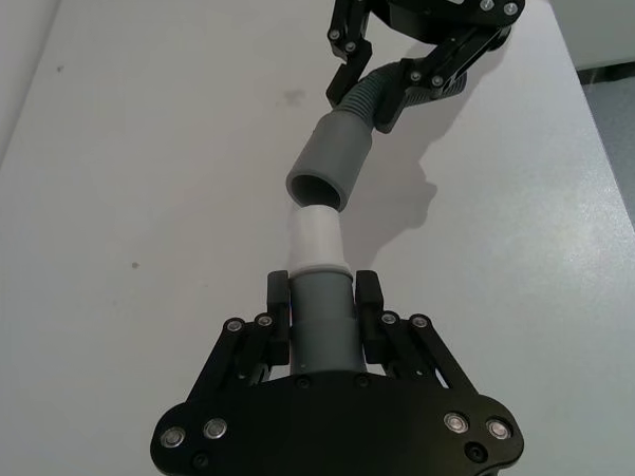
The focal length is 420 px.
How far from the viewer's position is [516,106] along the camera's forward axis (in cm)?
29.8

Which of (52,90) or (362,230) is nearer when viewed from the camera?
(362,230)

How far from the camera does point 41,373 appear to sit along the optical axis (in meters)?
0.232

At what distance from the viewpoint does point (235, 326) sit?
0.131 m

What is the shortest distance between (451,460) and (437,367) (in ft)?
0.112

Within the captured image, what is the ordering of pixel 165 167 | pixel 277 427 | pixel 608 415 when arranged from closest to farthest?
1. pixel 277 427
2. pixel 608 415
3. pixel 165 167

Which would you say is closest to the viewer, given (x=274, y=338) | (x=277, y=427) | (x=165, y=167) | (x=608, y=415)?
(x=277, y=427)

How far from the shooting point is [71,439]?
212 mm

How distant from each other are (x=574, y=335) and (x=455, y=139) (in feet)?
0.471

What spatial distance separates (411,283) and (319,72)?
7.82 inches

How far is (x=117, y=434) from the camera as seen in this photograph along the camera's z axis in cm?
21.1

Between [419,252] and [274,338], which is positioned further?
[419,252]

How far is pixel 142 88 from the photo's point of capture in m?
0.361

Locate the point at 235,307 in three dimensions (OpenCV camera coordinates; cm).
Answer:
(-4.8, 4.0, 23.9)

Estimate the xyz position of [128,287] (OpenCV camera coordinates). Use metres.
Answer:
(-0.118, 0.031, 0.256)

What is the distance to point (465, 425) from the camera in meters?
0.092

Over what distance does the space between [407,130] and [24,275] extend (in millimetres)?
280

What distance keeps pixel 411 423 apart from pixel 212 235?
0.203 m

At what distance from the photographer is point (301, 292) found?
5.54 inches

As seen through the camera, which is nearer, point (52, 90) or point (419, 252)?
point (419, 252)

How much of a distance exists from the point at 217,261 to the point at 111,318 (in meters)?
0.071

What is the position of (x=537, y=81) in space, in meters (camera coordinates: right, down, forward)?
(0.162, -0.116, 0.308)

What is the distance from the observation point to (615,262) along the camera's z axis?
23.1 centimetres
